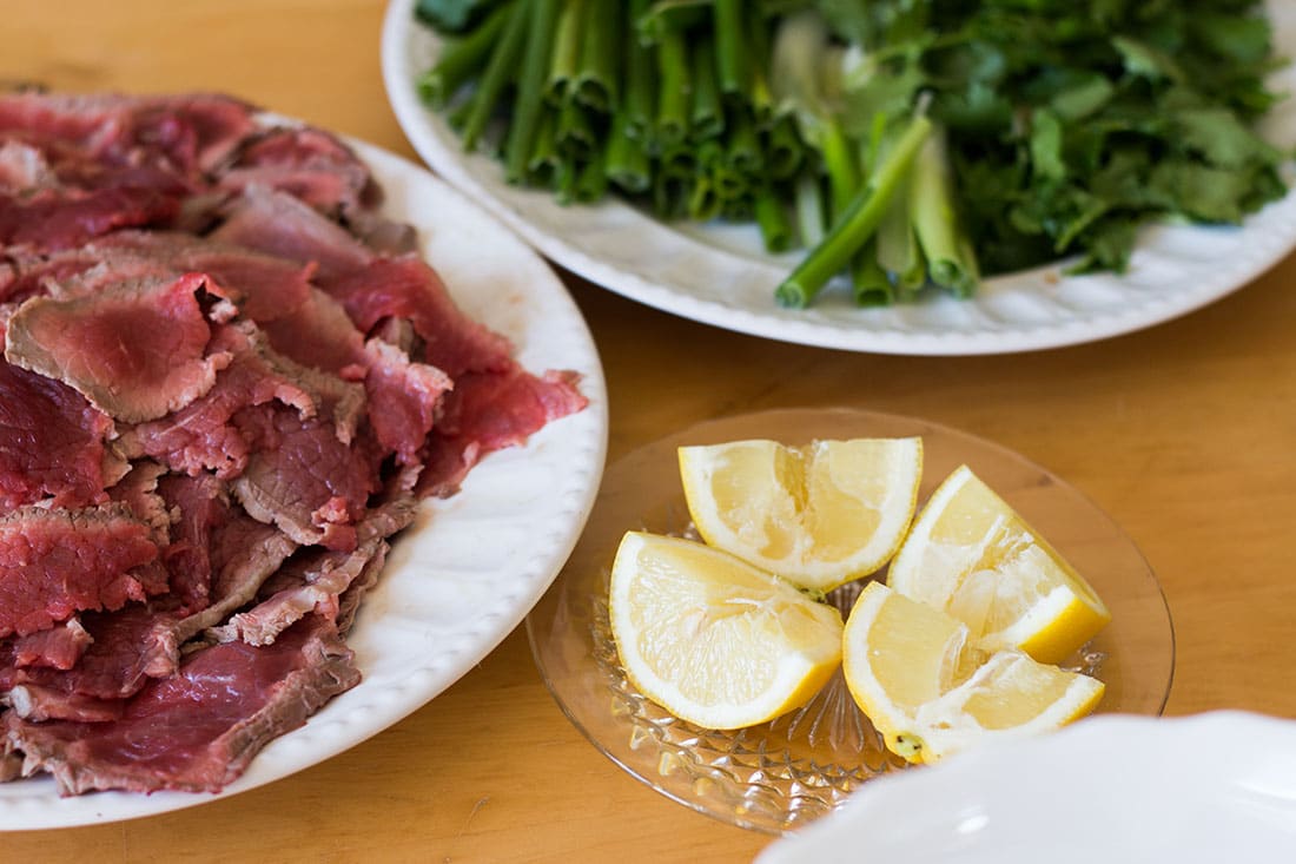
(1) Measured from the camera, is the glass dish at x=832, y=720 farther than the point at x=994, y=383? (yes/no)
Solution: no
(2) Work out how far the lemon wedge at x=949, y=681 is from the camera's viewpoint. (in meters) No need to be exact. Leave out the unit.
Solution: 0.46
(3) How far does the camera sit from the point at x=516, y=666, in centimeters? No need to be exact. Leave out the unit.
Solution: 52
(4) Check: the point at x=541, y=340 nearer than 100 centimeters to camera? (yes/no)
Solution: yes
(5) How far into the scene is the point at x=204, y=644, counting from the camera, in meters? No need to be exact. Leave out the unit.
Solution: 0.47
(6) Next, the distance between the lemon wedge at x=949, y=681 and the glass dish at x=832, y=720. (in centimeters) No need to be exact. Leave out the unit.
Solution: 3
